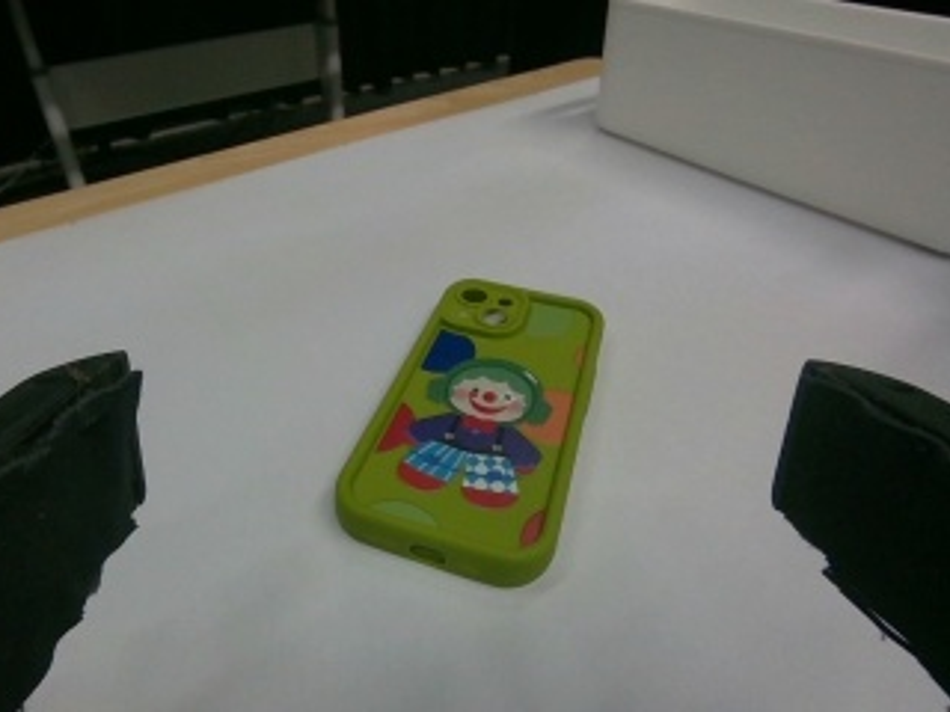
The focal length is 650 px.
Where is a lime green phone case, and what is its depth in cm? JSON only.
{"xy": [452, 482], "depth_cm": 22.1}
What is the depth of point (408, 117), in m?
0.58
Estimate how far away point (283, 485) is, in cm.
23.5
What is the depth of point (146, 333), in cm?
30.7
